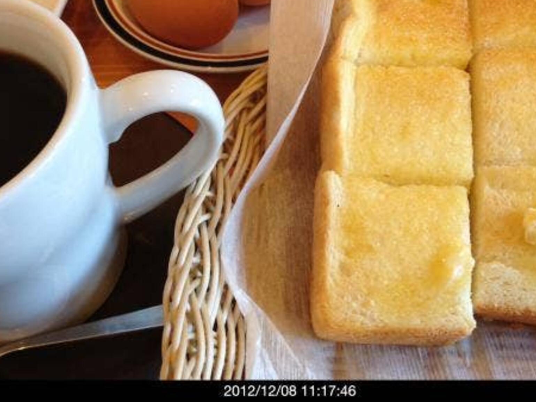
Who's farther from the camera here, the thick toast slice at [390, 262] or the brown egg at [182, 0]?
[A] the brown egg [B] the thick toast slice
A
Work out how far the white plate with black rim at [151, 47] is from the camera's viewpoint.
[A] 30.1 cm [B] 54.3 cm
B
What distance separates the wicker bread basket at [199, 258] from the camera?
[A] 30.8 cm [B] 43.4 cm [C] 21.9 cm
B
Does the camera see the spot at pixel [47, 288] from a shorter distance than the spot at pixel [357, 54]?
[A] Yes [B] No
A
What's the distance from my viewpoint to the spot at pixel [366, 81]?
[A] 48.0 cm [B] 85.1 cm
A
Depth reading at the spot at pixel [148, 152]?
[A] 32.9 cm [B] 70.5 cm [C] 48.2 cm [D] 22.5 cm
C
What is the distance between the thick toast slice at [390, 262] and the brown egg at [182, 0], measured point to point?
[A] 10.4 cm [B] 5.9 cm [C] 18.2 cm
C
